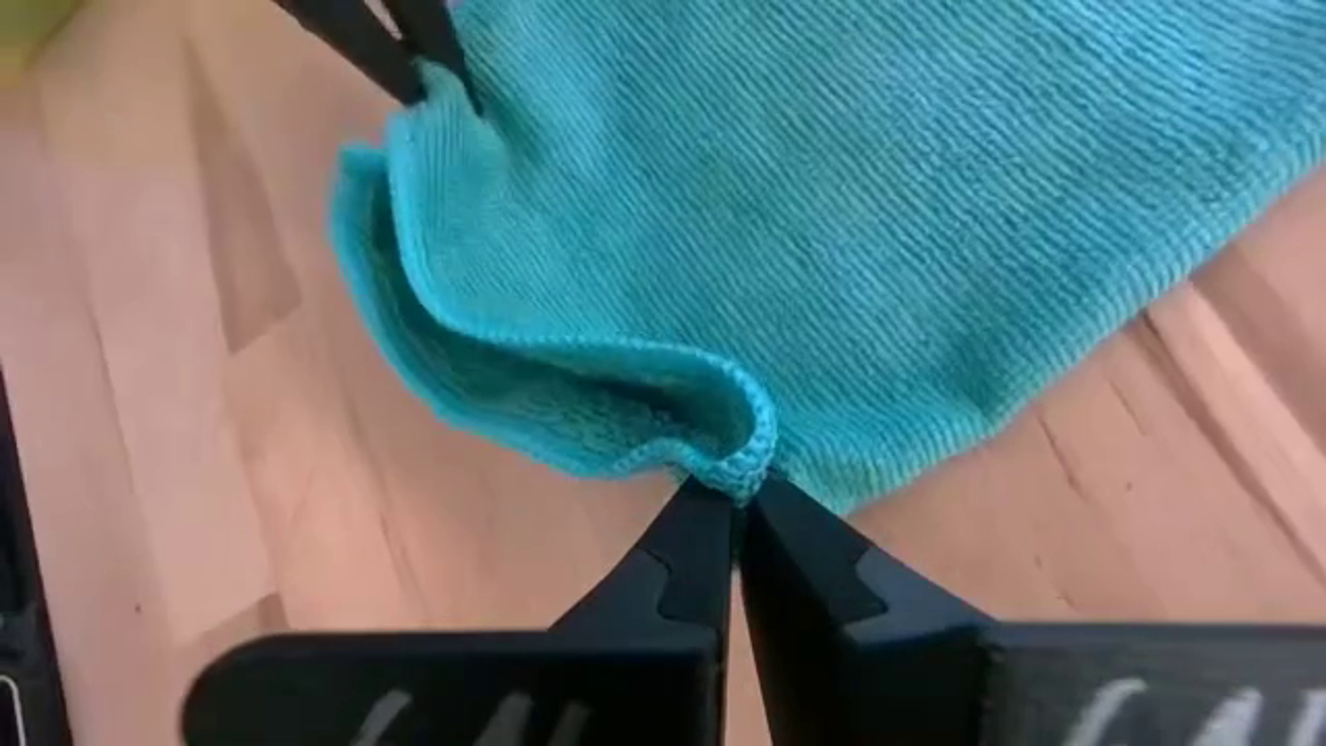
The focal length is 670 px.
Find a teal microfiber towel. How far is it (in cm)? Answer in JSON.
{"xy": [790, 218], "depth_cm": 13.9}
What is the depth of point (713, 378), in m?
0.121
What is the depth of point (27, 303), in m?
0.244
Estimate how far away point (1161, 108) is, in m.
0.121
